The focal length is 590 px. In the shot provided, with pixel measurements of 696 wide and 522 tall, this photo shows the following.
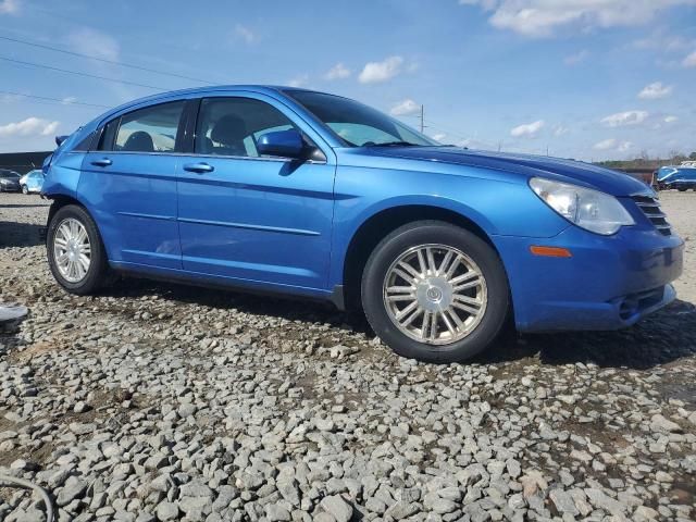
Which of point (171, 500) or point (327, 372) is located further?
point (327, 372)

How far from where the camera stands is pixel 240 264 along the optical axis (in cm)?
403

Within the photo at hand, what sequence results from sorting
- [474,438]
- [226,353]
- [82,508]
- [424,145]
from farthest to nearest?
[424,145], [226,353], [474,438], [82,508]

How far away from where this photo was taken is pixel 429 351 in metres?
3.40

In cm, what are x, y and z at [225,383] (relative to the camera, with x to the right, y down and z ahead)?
(-65, 65, 315)

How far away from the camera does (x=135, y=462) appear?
2.32m

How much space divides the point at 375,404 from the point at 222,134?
7.74 ft

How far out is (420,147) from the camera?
4.14 m

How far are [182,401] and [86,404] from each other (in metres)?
0.46

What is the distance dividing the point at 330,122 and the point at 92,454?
2.52 metres

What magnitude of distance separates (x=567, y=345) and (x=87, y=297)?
12.6ft

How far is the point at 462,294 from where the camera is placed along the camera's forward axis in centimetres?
338

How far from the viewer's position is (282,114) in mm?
4012

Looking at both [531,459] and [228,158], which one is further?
[228,158]

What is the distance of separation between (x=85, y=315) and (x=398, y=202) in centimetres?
263

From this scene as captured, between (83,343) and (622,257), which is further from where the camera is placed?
(83,343)

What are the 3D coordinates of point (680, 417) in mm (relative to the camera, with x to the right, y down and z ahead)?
(1547, 727, 2742)

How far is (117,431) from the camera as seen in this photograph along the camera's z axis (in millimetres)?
2592

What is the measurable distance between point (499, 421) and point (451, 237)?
3.52 ft

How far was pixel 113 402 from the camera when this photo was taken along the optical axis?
2.90m

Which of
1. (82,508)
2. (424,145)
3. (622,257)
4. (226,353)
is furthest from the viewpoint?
(424,145)

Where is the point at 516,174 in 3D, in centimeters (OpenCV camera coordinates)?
(92, -47, 321)

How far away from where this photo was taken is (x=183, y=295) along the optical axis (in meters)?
5.07
